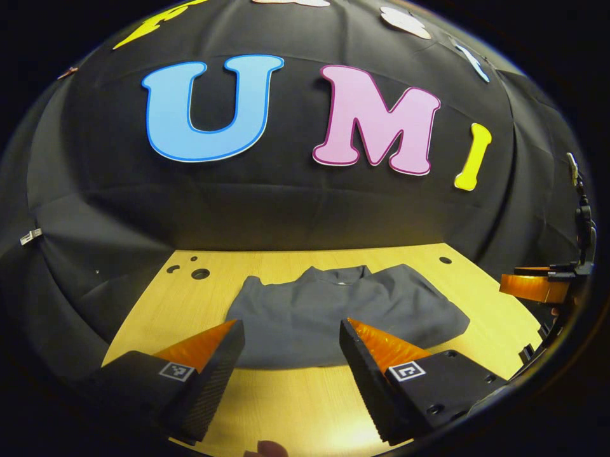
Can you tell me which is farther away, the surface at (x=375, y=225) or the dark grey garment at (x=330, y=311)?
The surface at (x=375, y=225)
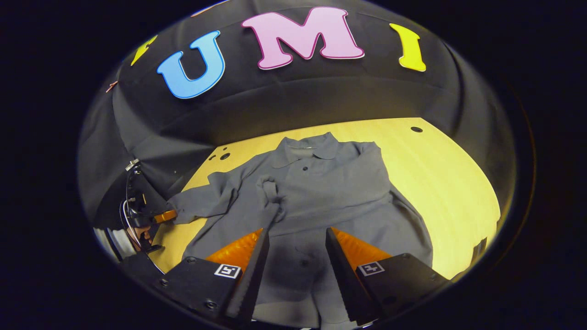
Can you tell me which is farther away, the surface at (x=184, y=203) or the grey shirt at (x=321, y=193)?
The surface at (x=184, y=203)
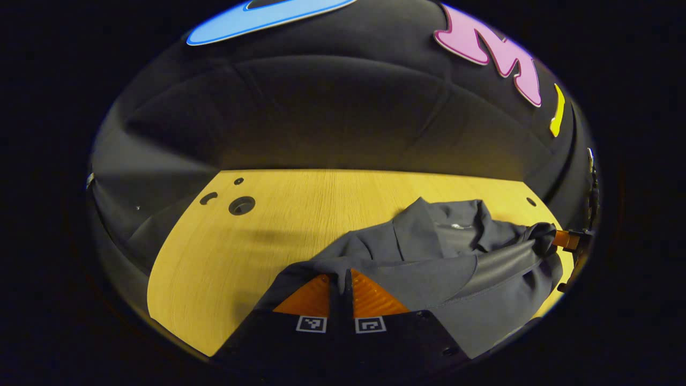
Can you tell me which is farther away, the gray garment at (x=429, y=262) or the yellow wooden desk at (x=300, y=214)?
The yellow wooden desk
